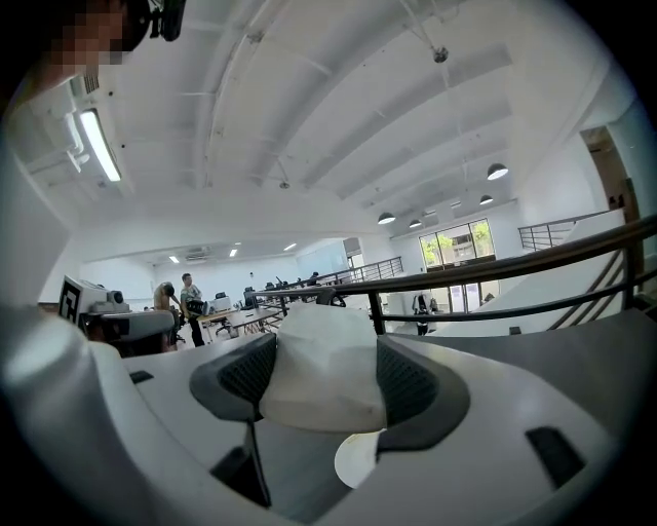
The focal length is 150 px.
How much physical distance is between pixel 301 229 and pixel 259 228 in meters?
1.202

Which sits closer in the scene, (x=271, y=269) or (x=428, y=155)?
(x=428, y=155)

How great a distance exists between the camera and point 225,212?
307.8 cm

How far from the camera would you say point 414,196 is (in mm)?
5594

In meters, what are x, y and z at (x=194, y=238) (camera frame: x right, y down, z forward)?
(-2.745, -0.495, 2.622)

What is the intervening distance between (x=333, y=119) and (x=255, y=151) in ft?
5.420

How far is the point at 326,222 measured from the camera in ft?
16.275

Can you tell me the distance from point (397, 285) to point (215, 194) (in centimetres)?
398.0

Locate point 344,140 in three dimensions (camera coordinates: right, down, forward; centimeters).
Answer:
(37.7, -273.6, 293.7)

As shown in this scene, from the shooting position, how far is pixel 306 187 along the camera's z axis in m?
4.404

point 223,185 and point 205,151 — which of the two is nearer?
point 205,151

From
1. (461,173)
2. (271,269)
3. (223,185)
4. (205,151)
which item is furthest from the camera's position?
(271,269)

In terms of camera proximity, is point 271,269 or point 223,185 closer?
point 223,185

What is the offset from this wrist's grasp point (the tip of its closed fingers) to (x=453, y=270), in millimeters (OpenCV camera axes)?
(567, -18, 477)

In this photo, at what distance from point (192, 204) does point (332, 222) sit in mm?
3935

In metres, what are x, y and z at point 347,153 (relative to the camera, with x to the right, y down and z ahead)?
(0.464, -2.538, 3.168)

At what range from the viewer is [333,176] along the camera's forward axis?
4.252 meters

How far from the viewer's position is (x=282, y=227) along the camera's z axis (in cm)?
400.4

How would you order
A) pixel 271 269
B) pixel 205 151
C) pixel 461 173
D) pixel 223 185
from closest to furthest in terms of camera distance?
pixel 205 151 → pixel 223 185 → pixel 461 173 → pixel 271 269

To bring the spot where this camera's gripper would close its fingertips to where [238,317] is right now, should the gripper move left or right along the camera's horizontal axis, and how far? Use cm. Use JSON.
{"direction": "left", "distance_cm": 129.3}

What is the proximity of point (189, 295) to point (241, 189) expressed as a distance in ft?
8.854

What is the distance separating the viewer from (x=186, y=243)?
8.220 ft

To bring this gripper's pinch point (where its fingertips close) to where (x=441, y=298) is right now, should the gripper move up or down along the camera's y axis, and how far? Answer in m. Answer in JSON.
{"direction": "down", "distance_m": 1.842}

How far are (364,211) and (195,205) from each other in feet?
18.803

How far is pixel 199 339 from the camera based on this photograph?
2.549 m

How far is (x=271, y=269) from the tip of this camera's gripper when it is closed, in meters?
7.316

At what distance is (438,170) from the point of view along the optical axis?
3924 millimetres
